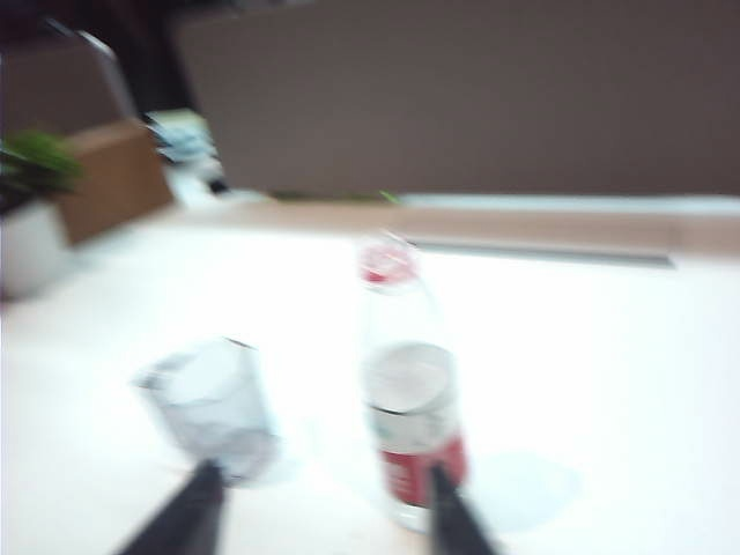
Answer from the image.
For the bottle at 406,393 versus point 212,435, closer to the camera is the bottle at 406,393.
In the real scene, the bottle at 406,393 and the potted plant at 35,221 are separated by 79 cm, point to point.
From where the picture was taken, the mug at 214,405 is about 40 cm away.
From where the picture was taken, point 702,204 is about 69 cm away.
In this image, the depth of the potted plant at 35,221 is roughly 84 cm.
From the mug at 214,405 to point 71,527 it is 19 cm.
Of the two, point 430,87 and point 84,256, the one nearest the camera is point 430,87.
